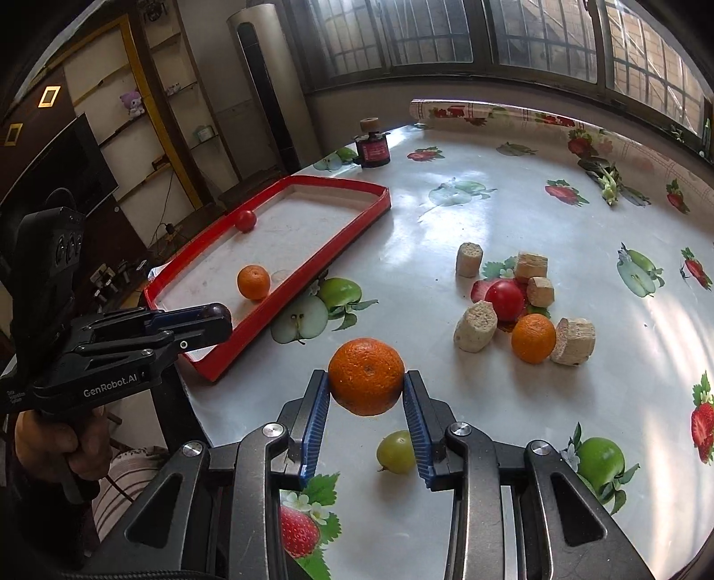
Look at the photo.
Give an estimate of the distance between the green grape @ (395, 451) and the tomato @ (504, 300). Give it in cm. 13.4
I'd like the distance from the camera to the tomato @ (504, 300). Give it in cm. 19.0
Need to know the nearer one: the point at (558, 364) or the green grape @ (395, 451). green grape @ (395, 451)
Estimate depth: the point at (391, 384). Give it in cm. 11.0
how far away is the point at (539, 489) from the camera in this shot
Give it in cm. 4.6
